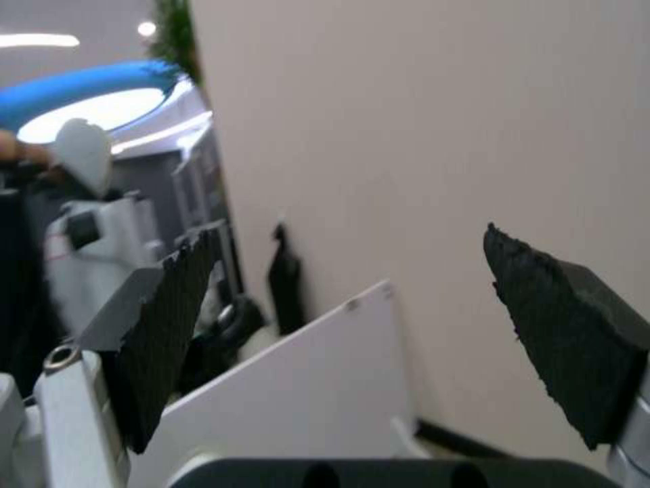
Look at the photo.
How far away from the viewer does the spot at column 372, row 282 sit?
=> 110.3 centimetres
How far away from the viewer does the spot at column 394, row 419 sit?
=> 105.3 centimetres
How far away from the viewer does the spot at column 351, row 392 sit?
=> 95.7 centimetres
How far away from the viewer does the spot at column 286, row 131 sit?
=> 130.4 centimetres
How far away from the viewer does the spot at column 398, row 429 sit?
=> 104.6 centimetres
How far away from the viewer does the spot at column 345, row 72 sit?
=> 100.7 centimetres
